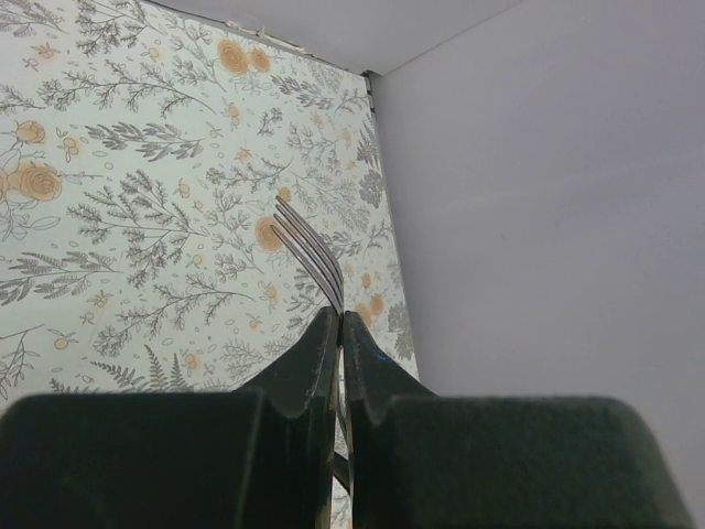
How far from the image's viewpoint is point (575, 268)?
1.843 feet

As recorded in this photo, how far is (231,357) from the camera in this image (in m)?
0.430

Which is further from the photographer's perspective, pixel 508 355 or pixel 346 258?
pixel 508 355

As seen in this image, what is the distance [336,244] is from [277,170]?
0.410 feet

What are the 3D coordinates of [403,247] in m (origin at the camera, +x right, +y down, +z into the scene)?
(0.096, -0.034, 0.693)

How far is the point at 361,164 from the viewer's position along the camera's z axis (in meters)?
0.636

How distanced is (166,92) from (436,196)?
1.346 ft

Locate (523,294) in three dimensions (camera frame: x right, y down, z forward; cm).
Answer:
(25.3, 3.7, 60.5)

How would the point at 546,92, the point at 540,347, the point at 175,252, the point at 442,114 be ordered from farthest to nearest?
the point at 442,114, the point at 540,347, the point at 546,92, the point at 175,252

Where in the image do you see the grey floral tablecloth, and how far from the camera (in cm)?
(132, 165), 38.1 cm

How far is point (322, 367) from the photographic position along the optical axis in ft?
0.307

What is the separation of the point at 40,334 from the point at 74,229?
3.29 inches

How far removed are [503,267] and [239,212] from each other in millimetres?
380

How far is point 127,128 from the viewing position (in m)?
0.381

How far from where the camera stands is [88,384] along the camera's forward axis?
331 millimetres

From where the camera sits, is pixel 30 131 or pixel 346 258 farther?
pixel 346 258

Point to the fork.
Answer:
(312, 251)

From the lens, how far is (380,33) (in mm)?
588

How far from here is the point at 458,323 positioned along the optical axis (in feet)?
2.193
